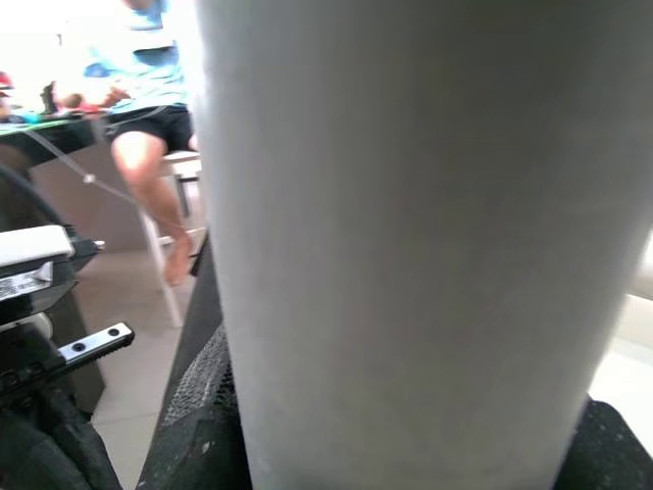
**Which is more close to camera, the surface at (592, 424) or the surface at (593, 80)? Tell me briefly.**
Closer: the surface at (593, 80)

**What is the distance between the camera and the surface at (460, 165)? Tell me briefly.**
Depth: 1.8 inches.

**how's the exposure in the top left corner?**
Overexposed, washed out to white

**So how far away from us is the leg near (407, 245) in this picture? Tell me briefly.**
The camera is 1.9 inches from the leg near (407, 245).

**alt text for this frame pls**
A large smooth grey surface blocks most of a wrist camera's view, with a seated person partly visible behind it.

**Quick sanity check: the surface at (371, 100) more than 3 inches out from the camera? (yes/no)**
no

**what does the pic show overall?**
A close-up grey, curved-looking object fills most of the frame, with black mechanical parts at lower left and a person in a blue top and dark shorts sitting at a table in the background.

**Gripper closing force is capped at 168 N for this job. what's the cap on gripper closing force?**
It's capped at 168 N.

